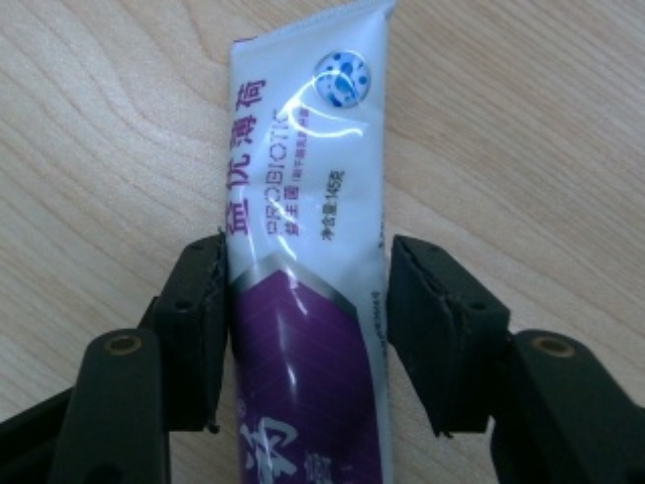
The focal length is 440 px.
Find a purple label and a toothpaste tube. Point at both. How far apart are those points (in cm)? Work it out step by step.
Purple label: at (305, 404), depth ≈ 8.9 cm
Toothpaste tube: at (303, 226), depth ≈ 9.8 cm
Gap in the image plane ≈ 3.6 cm
Depth gap = 9.8 − 8.9 = 0.9 cm
Straight-line distance = √(gap in the image plane² + depth gap²) = √(3.6² + 0.9²) = 3.7 cm
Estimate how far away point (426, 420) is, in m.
0.113
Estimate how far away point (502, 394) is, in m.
0.067
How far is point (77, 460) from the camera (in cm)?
4.7
